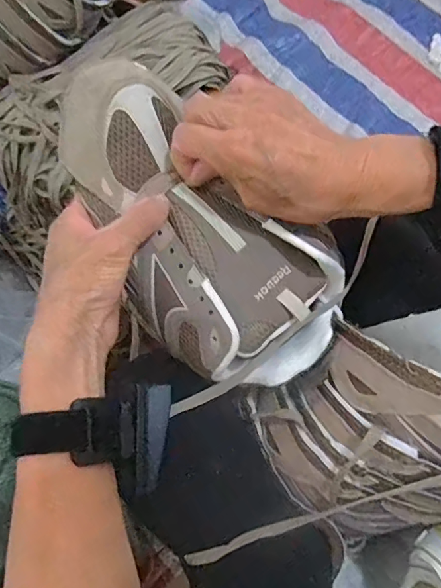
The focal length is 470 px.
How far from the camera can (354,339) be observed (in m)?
0.330

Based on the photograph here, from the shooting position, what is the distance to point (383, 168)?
265mm

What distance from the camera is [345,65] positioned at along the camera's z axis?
0.922 meters

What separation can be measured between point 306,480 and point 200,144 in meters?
0.237

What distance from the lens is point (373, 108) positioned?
34.91 inches

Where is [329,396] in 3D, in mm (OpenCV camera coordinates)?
(77, 72, 328)

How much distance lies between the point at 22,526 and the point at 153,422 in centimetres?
9.4

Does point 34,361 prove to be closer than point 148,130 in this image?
Yes

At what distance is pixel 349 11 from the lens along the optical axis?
923 millimetres

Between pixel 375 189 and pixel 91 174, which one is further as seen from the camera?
pixel 91 174

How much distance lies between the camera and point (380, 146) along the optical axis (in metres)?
0.270

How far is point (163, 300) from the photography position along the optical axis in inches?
12.26

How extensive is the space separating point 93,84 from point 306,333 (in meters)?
0.228

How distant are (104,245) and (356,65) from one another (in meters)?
0.839

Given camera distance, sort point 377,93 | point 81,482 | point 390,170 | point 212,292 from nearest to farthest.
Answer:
point 81,482 < point 390,170 < point 212,292 < point 377,93

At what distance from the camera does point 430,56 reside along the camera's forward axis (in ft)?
2.986

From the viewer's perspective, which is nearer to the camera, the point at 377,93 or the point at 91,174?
the point at 91,174

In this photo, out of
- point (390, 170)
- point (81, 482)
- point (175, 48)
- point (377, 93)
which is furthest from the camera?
point (377, 93)

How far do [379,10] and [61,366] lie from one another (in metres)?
1.020

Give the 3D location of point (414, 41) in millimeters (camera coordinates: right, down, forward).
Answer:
(383, -498, 920)

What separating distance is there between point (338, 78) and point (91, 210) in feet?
2.529

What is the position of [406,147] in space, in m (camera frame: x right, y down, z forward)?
(0.106, -0.083, 0.265)

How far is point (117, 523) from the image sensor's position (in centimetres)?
24.7
